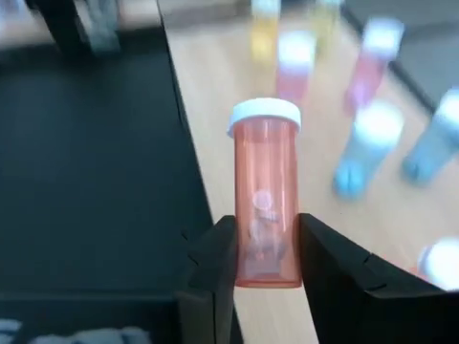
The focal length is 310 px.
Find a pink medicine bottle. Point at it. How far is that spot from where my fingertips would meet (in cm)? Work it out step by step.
Where the fingertips would meet: at (264, 226), depth ≈ 10.9 cm
Pink medicine bottle: at (266, 118), depth ≈ 10.2 cm
Forward = object depth - fingertip depth = 10.2 - 10.9 = -0.7 cm
Right of the fingertips ≈ 0.0 cm
Down from the fingertips ≈ -3.7 cm
Distance = sqrt(forward^2 + right^2 + down^2) = sqrt((-0.7)^2 + 0.0^2 + (-3.7)^2) = 3.8 cm
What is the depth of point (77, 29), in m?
0.522
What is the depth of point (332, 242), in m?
0.080
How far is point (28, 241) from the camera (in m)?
0.348
